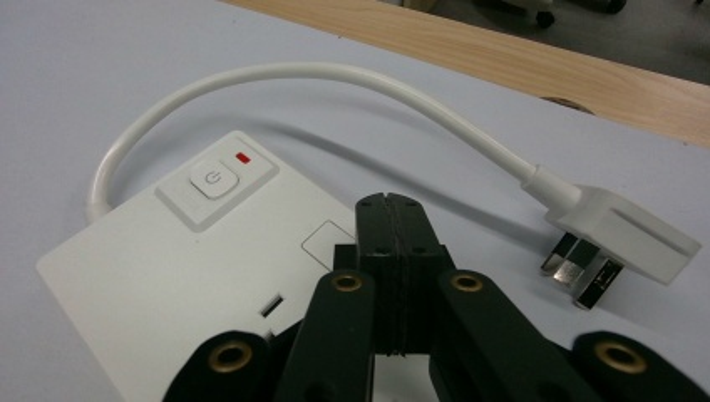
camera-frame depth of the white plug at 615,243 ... 0.113 meters
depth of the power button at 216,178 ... 0.134 meters
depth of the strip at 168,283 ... 0.112 meters
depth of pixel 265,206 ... 0.129 meters
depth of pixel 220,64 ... 0.222 meters
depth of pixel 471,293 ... 0.067 meters
